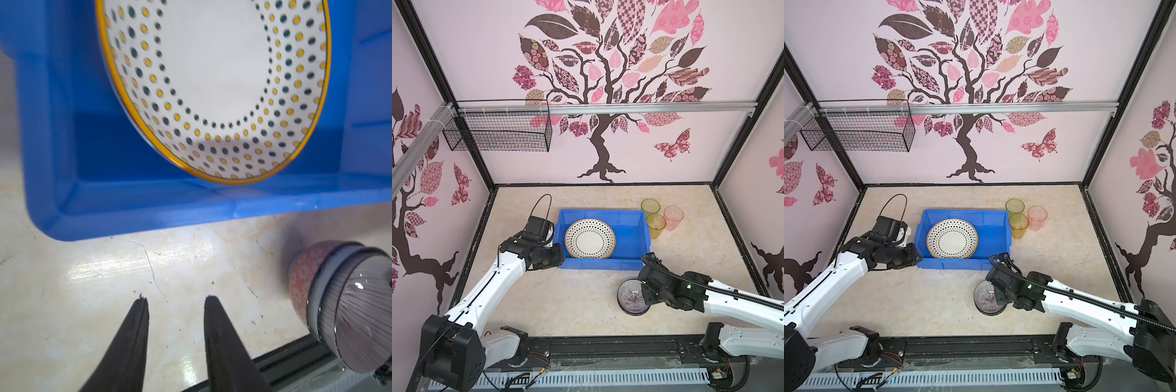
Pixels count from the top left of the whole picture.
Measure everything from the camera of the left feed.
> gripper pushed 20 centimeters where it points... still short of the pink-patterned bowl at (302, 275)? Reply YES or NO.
NO
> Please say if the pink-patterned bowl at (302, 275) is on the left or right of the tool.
Right
